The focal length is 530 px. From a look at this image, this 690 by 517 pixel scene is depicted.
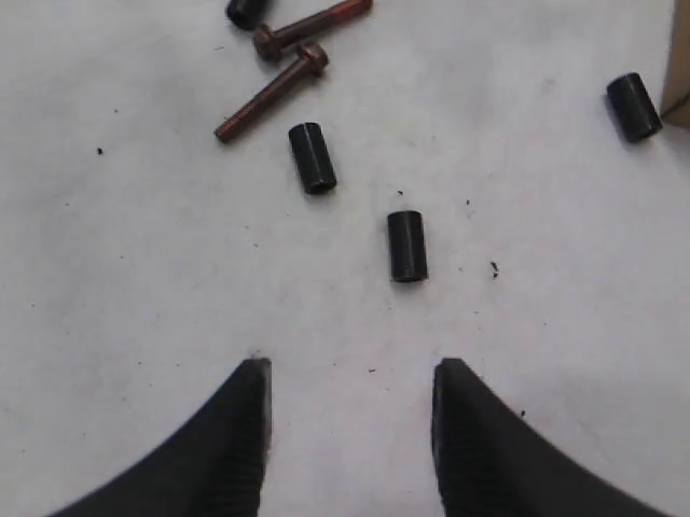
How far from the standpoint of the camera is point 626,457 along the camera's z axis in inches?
10.11

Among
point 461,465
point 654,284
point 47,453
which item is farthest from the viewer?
point 654,284

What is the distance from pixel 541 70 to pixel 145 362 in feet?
0.851

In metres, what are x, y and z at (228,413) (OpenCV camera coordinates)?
(-0.019, 0.028, 0.083)

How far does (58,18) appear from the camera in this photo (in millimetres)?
283

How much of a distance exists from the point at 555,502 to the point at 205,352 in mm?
214

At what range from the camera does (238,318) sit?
25.7 cm

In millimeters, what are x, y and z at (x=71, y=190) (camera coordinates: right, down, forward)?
(-140, -22, 265)

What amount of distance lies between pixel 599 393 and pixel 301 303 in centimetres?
15.5

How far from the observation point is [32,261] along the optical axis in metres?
0.256

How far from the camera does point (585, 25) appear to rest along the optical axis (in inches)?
11.95

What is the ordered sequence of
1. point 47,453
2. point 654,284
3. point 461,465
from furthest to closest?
point 654,284 → point 47,453 → point 461,465

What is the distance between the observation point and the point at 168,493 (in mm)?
61

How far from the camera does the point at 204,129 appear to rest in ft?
0.906

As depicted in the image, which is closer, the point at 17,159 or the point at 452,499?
the point at 452,499

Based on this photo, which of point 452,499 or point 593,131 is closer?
point 452,499

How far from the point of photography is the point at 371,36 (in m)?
0.293

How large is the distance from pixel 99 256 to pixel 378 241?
0.454 feet

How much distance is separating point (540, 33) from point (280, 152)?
6.42 inches

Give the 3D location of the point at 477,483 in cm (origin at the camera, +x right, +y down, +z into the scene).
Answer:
(1.7, 3.4, 7.3)

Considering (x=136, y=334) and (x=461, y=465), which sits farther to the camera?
(x=136, y=334)

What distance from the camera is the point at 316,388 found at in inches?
9.95

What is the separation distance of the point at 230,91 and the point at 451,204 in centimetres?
13.2
